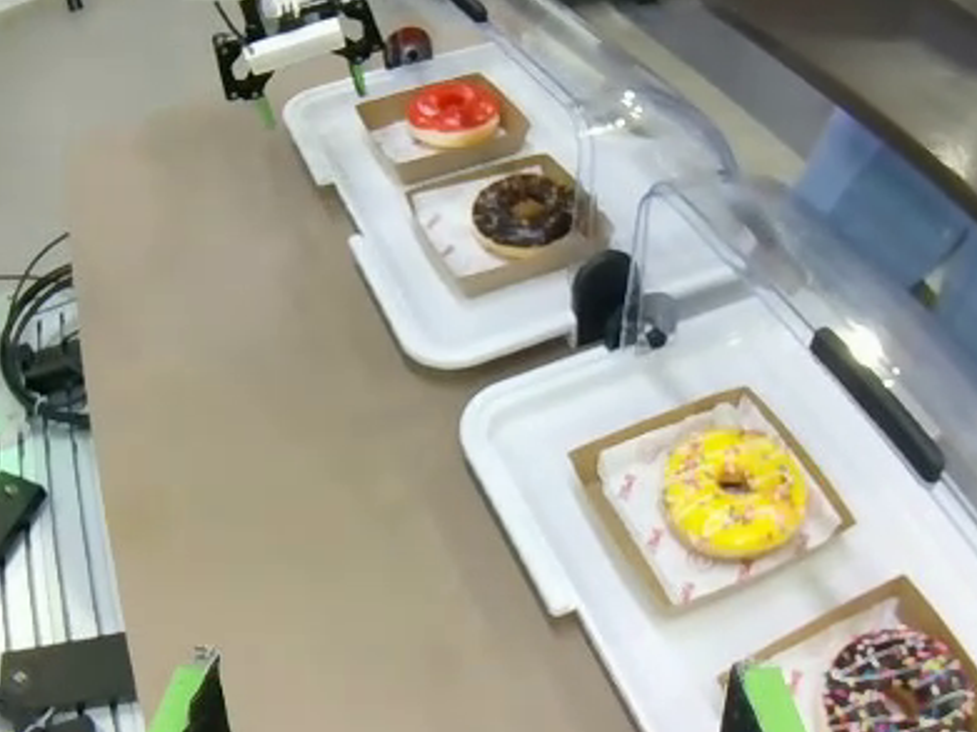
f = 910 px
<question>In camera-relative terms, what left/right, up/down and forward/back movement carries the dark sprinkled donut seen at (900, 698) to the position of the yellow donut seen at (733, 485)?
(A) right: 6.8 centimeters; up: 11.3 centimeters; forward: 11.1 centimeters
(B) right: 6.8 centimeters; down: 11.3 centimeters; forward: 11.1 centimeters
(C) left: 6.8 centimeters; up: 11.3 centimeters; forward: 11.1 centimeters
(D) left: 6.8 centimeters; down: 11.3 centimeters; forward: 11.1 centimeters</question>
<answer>(C) left: 6.8 centimeters; up: 11.3 centimeters; forward: 11.1 centimeters</answer>
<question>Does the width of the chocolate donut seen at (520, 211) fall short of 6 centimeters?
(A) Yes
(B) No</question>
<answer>(B) No</answer>
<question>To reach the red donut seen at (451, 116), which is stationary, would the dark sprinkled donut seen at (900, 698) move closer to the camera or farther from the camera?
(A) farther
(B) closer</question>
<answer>(A) farther</answer>
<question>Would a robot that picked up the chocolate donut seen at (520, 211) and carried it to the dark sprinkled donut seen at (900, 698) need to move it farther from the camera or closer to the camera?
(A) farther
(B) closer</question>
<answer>(B) closer</answer>
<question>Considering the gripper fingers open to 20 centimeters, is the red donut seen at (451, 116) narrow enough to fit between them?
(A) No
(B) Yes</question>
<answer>(B) Yes</answer>
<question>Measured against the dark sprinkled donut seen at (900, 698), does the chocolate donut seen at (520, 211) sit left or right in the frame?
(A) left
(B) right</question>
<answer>(A) left</answer>
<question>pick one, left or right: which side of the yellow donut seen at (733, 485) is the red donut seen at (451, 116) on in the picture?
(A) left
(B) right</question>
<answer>(A) left</answer>
